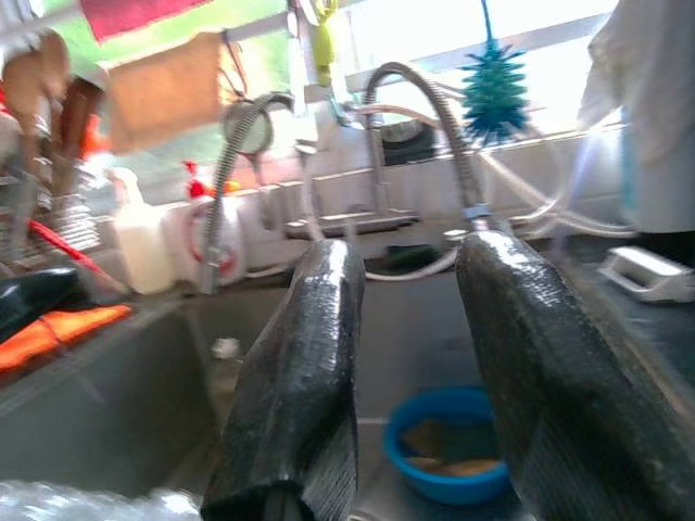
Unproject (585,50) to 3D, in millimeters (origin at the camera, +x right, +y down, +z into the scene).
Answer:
(229, -193, 412)

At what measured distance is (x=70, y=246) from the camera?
66.7 cm

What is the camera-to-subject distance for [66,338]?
52.9cm

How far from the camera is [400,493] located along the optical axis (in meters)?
0.490

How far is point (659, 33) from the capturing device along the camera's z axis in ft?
1.149

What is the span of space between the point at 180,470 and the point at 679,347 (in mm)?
590

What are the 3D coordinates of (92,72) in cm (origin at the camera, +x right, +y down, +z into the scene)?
(-40.5, -28.3, 67.4)

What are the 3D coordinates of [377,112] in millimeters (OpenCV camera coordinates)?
(36, -174, 537)

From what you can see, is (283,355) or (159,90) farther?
(159,90)

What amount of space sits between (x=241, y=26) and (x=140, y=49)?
18.2 cm

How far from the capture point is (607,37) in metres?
0.386

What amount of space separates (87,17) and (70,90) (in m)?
0.112

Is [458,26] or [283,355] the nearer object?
[283,355]

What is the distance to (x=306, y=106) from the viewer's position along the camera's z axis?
558 millimetres

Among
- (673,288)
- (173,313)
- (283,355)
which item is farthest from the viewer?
(173,313)

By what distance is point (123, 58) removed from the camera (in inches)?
26.60

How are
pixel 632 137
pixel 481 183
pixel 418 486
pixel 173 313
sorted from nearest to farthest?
pixel 632 137 → pixel 418 486 → pixel 481 183 → pixel 173 313

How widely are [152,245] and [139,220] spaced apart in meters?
0.044

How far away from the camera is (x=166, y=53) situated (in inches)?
25.24

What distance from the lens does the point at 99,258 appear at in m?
0.689

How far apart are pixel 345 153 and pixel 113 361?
0.402 metres

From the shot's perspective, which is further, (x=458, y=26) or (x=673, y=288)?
(x=458, y=26)

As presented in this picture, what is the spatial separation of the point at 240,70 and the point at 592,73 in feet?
1.543
